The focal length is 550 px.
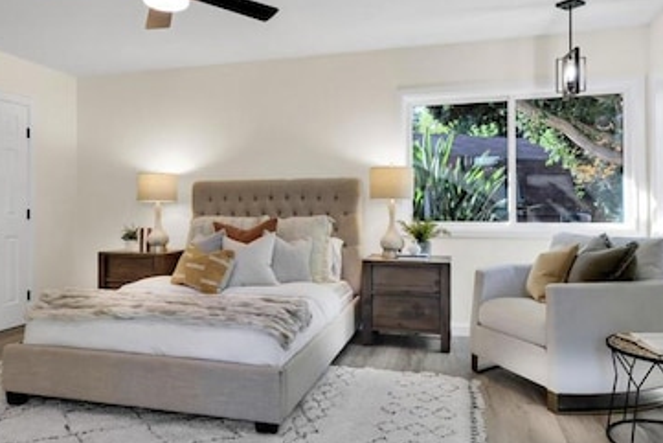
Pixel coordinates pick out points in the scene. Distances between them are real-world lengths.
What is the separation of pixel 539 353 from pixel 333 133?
261cm

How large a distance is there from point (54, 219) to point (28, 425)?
310 centimetres

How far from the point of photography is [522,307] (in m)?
3.39

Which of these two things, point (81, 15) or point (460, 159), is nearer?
point (81, 15)

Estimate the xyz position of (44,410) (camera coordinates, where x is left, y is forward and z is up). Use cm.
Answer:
(155, 287, -102)

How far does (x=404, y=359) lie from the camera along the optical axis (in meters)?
4.01

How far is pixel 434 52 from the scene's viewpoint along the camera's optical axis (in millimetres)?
4741

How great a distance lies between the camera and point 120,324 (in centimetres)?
281

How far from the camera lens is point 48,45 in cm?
447

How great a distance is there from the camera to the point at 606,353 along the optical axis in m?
3.00

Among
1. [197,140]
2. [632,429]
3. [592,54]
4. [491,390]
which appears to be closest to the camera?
[632,429]

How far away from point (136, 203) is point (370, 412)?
3.53 meters

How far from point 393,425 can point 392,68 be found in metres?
3.11

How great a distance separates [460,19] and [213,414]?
319 cm

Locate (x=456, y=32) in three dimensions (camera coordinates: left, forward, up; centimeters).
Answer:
(-97, 439, 149)

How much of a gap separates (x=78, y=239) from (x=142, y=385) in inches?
133

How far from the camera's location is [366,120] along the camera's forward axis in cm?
485

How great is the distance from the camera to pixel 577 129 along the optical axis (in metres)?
4.64

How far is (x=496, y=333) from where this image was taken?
11.5 feet

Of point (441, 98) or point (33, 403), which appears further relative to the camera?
point (441, 98)

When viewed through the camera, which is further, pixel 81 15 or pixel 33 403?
pixel 81 15

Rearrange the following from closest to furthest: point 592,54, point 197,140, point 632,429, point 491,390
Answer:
point 632,429
point 491,390
point 592,54
point 197,140

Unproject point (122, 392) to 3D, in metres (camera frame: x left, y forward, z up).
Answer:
(1.08, 2.75, -0.88)
